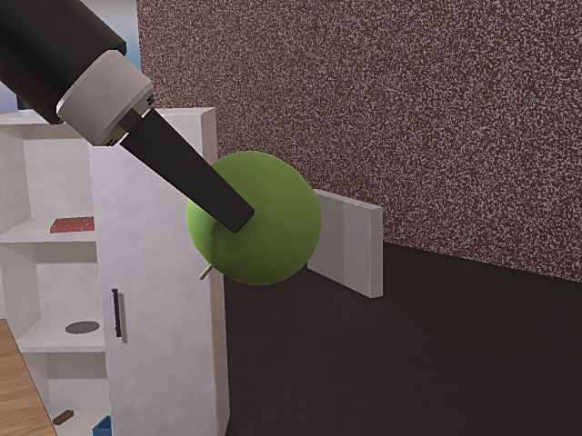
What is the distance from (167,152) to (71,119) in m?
0.047

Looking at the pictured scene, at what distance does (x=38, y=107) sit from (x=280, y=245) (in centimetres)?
14.2

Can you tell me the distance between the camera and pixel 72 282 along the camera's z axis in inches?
83.75

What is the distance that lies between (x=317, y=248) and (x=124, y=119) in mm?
3286

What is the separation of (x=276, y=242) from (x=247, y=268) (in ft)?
0.070

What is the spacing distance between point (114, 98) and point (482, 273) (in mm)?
3398

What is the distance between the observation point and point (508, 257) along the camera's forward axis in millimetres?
3643

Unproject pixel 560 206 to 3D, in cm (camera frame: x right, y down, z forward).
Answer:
(125.2, -5.3, 339.7)

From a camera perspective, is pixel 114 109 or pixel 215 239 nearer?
pixel 114 109

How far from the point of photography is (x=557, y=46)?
3.282 meters

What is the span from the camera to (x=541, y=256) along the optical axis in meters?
3.510

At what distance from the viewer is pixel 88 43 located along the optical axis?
36.2 centimetres

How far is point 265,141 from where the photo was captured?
4.863 m

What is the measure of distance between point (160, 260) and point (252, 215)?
1.467m

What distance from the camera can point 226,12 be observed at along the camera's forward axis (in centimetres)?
493.7

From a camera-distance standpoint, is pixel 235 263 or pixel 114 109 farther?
pixel 235 263

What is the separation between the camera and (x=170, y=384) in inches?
73.57

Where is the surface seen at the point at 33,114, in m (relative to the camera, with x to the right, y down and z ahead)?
(-0.660, -0.264, 1.874)

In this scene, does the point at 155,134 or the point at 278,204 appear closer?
the point at 155,134

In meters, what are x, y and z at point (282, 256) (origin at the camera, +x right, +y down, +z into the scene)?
(-0.005, 0.020, 0.382)

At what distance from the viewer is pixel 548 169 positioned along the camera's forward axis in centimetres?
341.0
